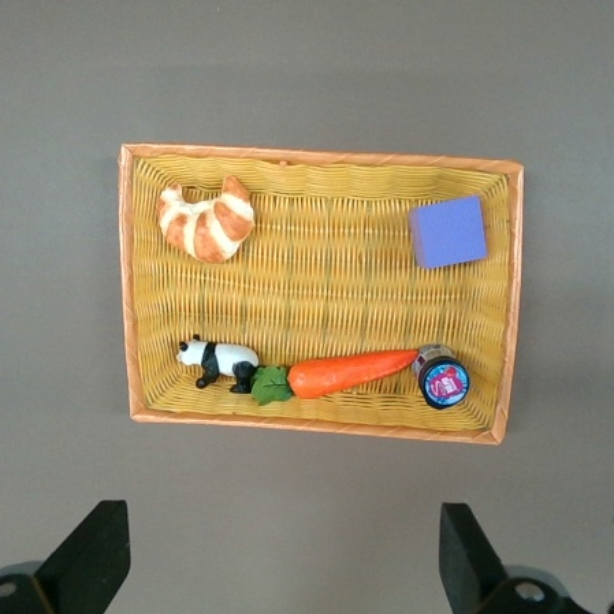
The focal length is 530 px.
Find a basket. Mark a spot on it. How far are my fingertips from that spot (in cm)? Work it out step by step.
Where the fingertips would meet: at (284, 534), depth ~ 16.4 cm
Basket: at (327, 281), depth ~ 58.6 cm
Ahead = object depth - fingertip depth = 58.6 - 16.4 = 42.2 cm
Right of the fingertips ~ 2.1 cm
Down from the fingertips ~ -12.1 cm
Straight-line distance = sqrt(ahead**2 + right**2 + down**2) = sqrt(42.2**2 + 2.1**2 + (-12.1)**2) = 44.0 cm
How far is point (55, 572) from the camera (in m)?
0.115
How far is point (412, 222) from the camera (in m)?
0.544
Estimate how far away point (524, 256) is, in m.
0.576
